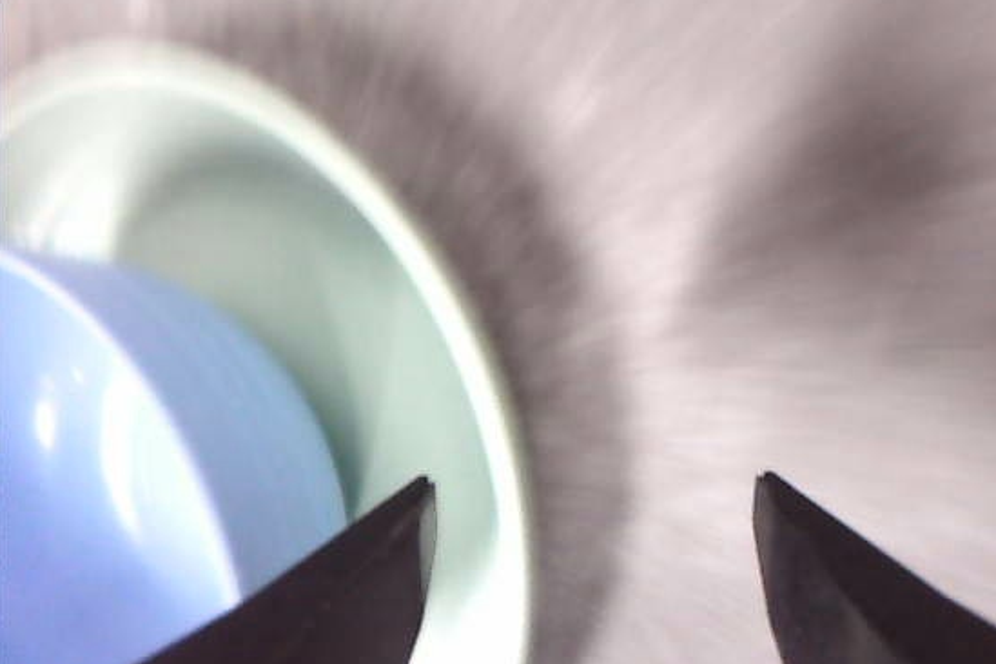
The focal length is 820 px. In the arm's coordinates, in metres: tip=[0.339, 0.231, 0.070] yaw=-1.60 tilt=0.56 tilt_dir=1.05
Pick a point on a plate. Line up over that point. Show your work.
Plate: pixel (151, 158)
Where the gripper would land: (685, 446)
Offset right in the picture ~ -0.134 m
Offset up in the picture ~ 0.053 m
Picture right, in the arm's axes = (cos(yaw), sin(yaw)) = (cos(-1.60), sin(-1.60)) = (-0.029, -1.000)
Picture up, in the arm's axes = (-sin(yaw), cos(yaw)) = (1.000, -0.029)
Move = offset right * picture right + offset up * picture up = -0.134 * (-0.029, -1.000) + 0.053 * (1.000, -0.029) = (0.057, 0.132) m
Target = tip + move = (0.339, 0.231) + (0.057, 0.132) = (0.396, 0.363) m
Length of the move = sqrt(0.057**2 + 0.132**2) = 0.144 m
Lined up before the move (within 0.02 m)? 0.144 >= 0.02, so no
